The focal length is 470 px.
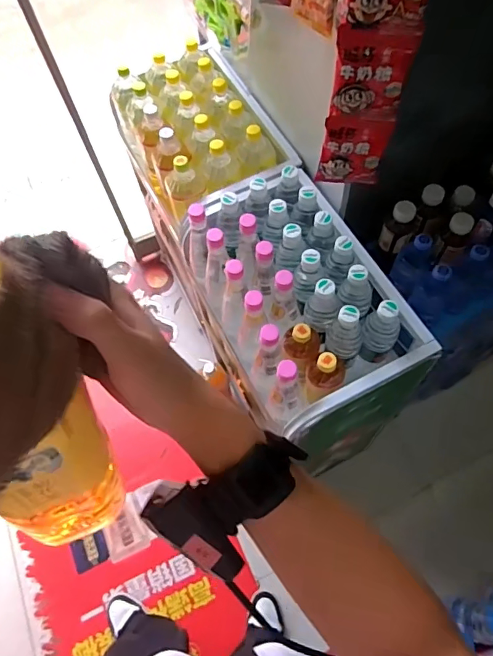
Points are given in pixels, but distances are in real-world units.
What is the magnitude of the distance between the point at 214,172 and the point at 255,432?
785mm

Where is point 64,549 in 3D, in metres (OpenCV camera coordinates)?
(-0.532, 0.647, 1.375)

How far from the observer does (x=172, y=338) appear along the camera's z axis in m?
1.684

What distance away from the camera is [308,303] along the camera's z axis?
33.22 inches

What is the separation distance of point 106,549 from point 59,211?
52.65 inches

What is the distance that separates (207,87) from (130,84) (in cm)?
17.6

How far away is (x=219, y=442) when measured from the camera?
0.289 meters

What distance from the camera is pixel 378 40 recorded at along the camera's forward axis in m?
0.603

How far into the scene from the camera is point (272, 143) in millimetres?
1010

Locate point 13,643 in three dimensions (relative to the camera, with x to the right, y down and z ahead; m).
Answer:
(-0.642, 0.871, 1.298)

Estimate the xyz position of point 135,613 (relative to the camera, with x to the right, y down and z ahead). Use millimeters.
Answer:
(-294, 759, 1251)

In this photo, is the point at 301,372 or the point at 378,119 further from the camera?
the point at 301,372

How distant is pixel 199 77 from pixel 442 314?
2.504ft

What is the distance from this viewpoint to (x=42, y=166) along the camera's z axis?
219.6cm

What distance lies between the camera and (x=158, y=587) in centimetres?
134.1

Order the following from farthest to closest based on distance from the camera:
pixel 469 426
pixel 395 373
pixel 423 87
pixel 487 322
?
pixel 469 426, pixel 487 322, pixel 423 87, pixel 395 373

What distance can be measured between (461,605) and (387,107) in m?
1.180

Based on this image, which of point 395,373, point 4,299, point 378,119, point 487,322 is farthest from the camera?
point 487,322

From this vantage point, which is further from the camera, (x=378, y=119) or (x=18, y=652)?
(x=18, y=652)

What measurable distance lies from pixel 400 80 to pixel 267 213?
33.2cm

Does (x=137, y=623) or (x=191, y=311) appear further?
(x=191, y=311)

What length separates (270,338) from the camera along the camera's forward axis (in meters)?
0.747

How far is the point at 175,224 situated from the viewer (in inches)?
41.63
